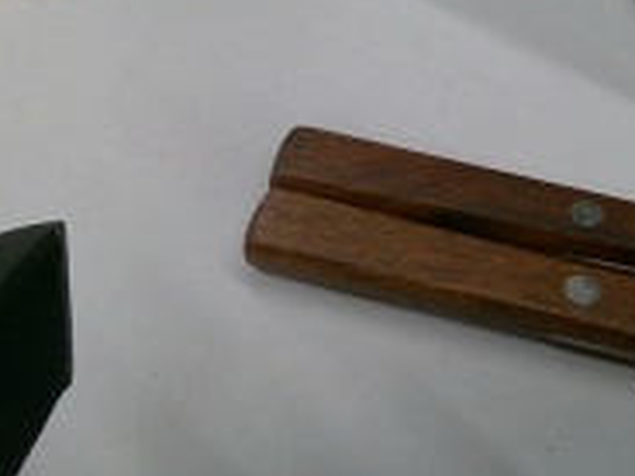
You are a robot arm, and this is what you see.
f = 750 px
Is the wooden handles at pixel column 446, row 232 or point column 12, row 288 the nearer one?
Point column 12, row 288.

Determine the distance from point column 105, row 232 to the wooden handles at pixel column 446, row 232. Report lengths in centimeters.
About 6.9 centimeters.

I'd like the distance from the camera to point column 398, row 460. Report lengths in centimeters.
About 12.6 centimeters.

Find the distance between point column 578, row 8 and the camera. Report lengths in centimeters.
About 18.8 centimeters.

